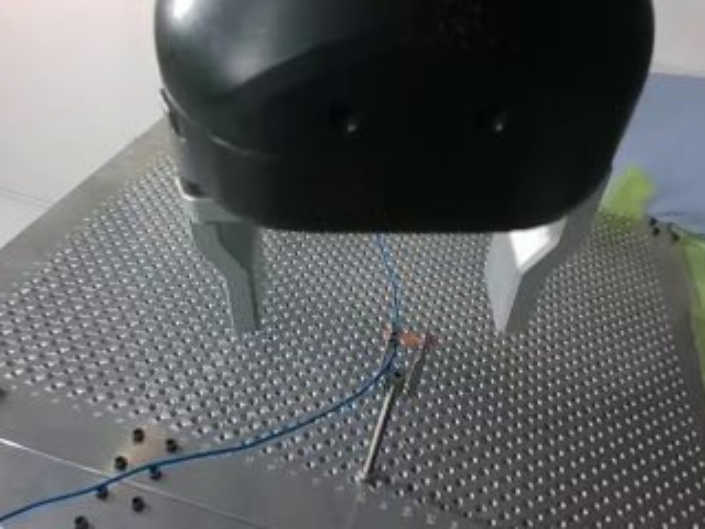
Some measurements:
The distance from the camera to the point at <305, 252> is 83.1 cm.
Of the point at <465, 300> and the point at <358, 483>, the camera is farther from the point at <465, 300>.
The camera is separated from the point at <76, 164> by 184.1 cm.
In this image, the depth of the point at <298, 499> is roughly 54.4 cm.
